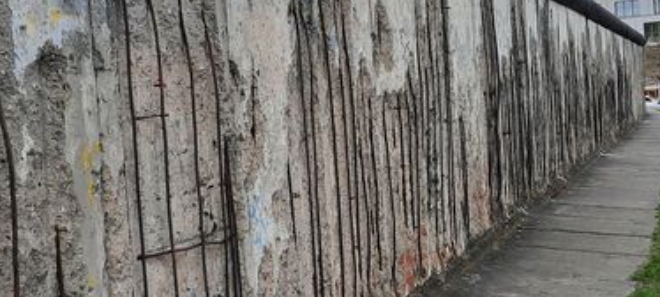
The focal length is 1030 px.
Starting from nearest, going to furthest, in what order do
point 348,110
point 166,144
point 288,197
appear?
1. point 166,144
2. point 288,197
3. point 348,110

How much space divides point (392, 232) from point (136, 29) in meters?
2.87

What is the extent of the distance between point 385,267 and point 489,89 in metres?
3.25

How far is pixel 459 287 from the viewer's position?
22.3 feet

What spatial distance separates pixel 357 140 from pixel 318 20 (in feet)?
2.50

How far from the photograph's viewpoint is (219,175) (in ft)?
12.9

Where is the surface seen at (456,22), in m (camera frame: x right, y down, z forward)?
(0.94, -0.94, 7.62)

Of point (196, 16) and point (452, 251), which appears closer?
point (196, 16)

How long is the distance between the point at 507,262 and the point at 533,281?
67cm

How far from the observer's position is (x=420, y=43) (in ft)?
22.0

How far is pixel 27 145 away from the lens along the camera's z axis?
284cm

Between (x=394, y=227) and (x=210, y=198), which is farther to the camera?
(x=394, y=227)

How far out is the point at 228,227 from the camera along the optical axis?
3978mm

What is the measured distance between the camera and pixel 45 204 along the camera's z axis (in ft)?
9.53

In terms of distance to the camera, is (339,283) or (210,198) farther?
(339,283)

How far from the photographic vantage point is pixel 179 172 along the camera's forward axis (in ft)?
11.9

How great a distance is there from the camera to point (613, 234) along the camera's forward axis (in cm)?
901

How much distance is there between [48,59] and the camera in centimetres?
293

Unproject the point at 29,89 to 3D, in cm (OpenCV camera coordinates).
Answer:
(-83, -16, 286)

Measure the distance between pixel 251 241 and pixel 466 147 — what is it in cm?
386

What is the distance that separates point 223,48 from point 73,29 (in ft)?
3.24

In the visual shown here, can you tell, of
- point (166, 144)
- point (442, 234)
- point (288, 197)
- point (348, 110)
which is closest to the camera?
point (166, 144)

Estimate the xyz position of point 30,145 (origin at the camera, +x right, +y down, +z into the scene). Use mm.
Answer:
(-825, -7, 2850)
